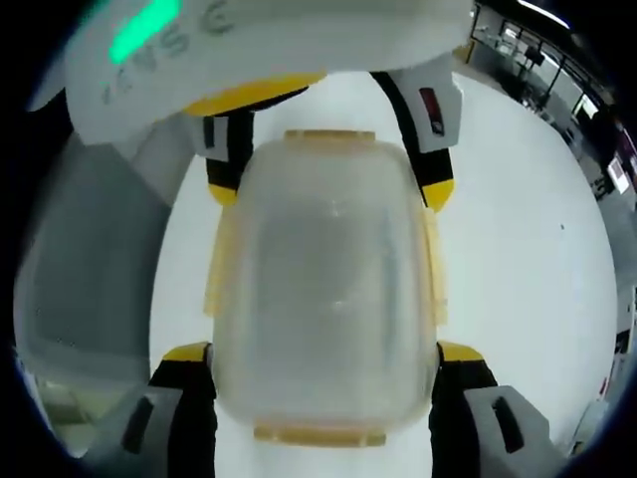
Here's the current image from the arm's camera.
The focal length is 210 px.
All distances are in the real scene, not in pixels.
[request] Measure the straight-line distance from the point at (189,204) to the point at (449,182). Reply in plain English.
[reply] Best guess: 23.9 cm.
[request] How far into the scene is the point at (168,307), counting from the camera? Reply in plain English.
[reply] Its depth is about 15.9 cm.
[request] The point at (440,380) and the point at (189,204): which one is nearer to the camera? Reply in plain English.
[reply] the point at (440,380)
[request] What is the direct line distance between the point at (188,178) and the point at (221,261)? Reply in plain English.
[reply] Estimated: 18.2 cm.
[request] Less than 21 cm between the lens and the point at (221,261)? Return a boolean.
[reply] True
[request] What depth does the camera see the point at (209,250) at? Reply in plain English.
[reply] Roughly 17.8 cm from the viewpoint.
